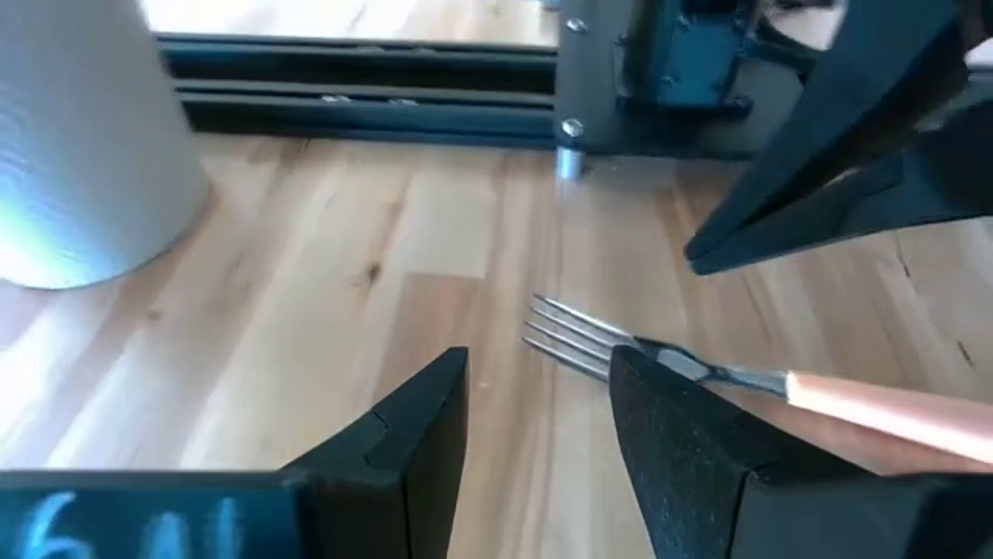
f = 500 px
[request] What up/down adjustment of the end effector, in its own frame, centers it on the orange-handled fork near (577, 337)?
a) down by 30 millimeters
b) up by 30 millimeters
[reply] a)
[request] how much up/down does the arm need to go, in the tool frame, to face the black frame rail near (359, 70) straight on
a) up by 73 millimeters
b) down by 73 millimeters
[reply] a)
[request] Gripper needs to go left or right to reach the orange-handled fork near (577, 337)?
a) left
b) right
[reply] b)
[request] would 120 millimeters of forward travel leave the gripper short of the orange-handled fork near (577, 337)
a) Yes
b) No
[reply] b)
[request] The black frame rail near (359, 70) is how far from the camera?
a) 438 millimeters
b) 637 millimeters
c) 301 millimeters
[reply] c)
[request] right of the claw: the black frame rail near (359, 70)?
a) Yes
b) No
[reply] b)
